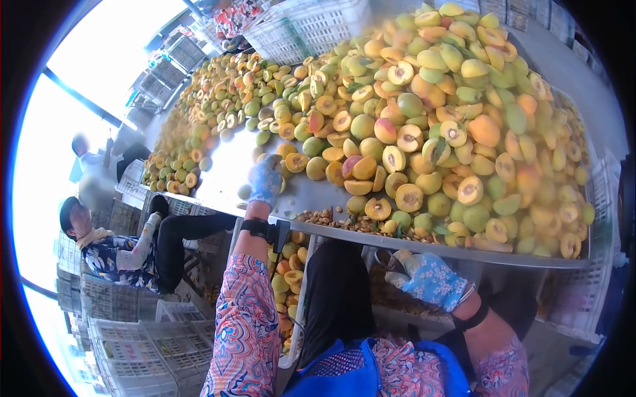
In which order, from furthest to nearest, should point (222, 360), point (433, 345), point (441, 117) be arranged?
point (441, 117)
point (433, 345)
point (222, 360)

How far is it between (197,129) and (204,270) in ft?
2.946

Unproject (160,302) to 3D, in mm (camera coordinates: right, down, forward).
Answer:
(-980, 586, 819)

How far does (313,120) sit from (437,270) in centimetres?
45.3

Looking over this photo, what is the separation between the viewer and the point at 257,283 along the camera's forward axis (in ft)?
1.069

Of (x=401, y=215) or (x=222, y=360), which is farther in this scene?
(x=401, y=215)

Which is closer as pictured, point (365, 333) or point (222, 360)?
point (222, 360)

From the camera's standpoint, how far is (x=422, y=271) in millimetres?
281

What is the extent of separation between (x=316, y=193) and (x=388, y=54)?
15.71 inches

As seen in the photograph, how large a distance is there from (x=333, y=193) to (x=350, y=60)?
1.225 ft

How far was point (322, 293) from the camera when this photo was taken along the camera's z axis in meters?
0.420

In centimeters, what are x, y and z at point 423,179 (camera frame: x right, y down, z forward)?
(20.5, -5.4, 38.5)

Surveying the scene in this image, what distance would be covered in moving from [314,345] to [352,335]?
0.093m

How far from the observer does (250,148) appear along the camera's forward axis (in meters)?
0.706

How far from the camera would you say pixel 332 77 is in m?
0.555

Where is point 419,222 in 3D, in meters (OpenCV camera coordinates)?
(0.192, 0.035, 0.377)

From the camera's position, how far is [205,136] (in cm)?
83.1

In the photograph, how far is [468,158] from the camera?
0.316 meters

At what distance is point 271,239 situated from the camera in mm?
407

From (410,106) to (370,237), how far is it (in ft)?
0.942

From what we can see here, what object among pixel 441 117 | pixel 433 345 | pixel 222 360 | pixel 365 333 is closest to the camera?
pixel 222 360

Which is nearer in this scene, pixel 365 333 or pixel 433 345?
pixel 433 345

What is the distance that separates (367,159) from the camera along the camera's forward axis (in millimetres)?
432
